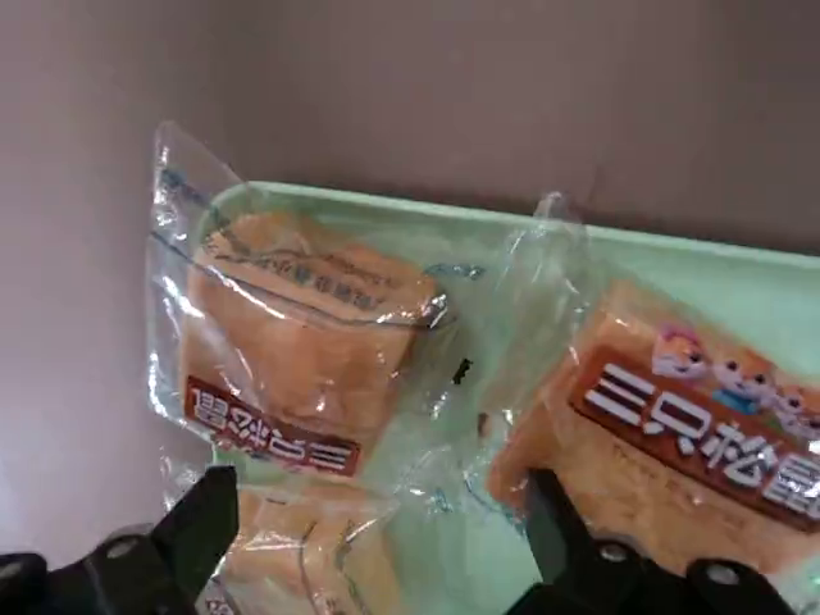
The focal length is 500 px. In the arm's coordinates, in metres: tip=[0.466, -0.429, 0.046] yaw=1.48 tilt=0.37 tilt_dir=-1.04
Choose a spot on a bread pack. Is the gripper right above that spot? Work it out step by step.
Bread pack: pixel (679, 438)
Going straight down, the gripper lands at: (427, 406)
Error right in the image ≈ 0.081 m
Error up in the image ≈ 0.024 m, ignoring height (the point only appears below the landing spot because of the viewpoint)
Image right, in the arm's axes = (cos(yaw), sin(yaw)) = (cos(1.48), sin(1.48)) = (0.091, 0.996)
Image up, in the arm's axes = (-sin(yaw), cos(yaw)) = (-0.996, 0.091)
Move = error right * image right + error up * image up = 0.081 * (0.091, 0.996) + 0.024 * (-0.996, 0.091) = (-0.017, 0.083) m
New position = tip + move = (0.466, -0.429) + (-0.017, 0.083) = (0.449, -0.346) m
Length of the move = sqrt((-0.017)^2 + 0.083^2) = 0.085 m
Lined up (within 0.02 m)? 0.085 >= 0.02, so no
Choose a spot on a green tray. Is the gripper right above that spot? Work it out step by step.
Green tray: pixel (463, 563)
Going straight down, the gripper lands at: (427, 406)
Error right in the image ≈ 0.016 m
Error up in the image ≈ -0.077 m
Image right, in the arm's axes = (cos(yaw), sin(yaw)) = (cos(1.48), sin(1.48)) = (0.091, 0.996)
Image up, in the arm's axes = (-sin(yaw), cos(yaw)) = (-0.996, 0.091)
Move = error right * image right + error up * image up = 0.016 * (0.091, 0.996) + (-0.077) * (-0.996, 0.091) = (0.078, 0.009) m
New position = tip + move = (0.466, -0.429) + (0.078, 0.009) = (0.544, -0.420) m
Length of the move = sqrt(0.078^2 + 0.009^2) = 0.079 m
Lined up (within 0.02 m)? 0.079 >= 0.02, so no
